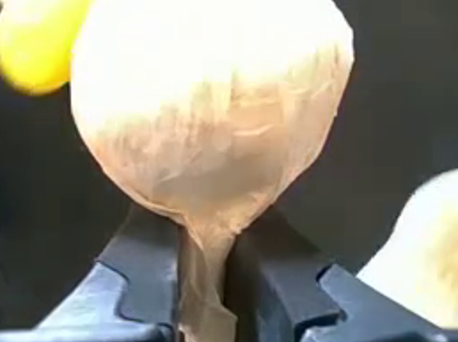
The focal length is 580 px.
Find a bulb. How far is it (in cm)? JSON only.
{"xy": [208, 84], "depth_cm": 8.6}
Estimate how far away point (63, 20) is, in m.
0.285
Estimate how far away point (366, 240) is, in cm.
23.1
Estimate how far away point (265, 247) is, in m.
0.080
